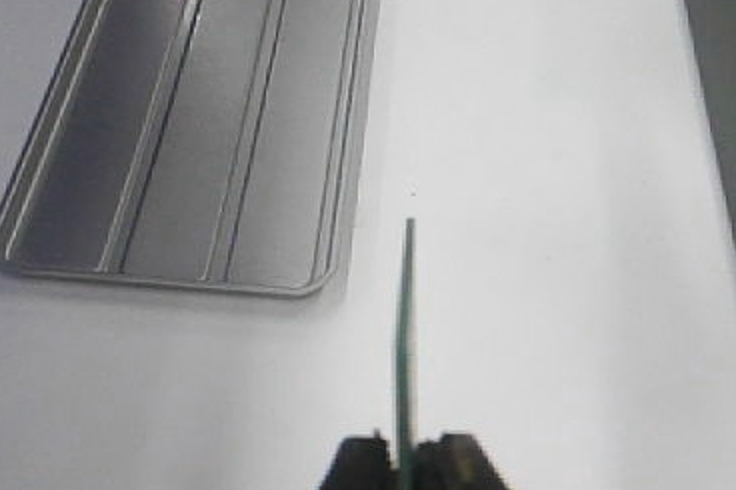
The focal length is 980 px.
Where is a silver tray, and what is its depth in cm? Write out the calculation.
Pixel: (191, 155)
Endpoints: (44, 100), (359, 132)
Apparent span = sqrt((359 - 44)^2 + (132 - 100)^2) = 317 px
Physical span ≈ 14.9 cm
Distance from the camera = focal length * physical span / apparent span = 980 * 14.9 / 317 = 46.1 cm
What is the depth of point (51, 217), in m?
0.430
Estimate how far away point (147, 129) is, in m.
0.467
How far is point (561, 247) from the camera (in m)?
0.441
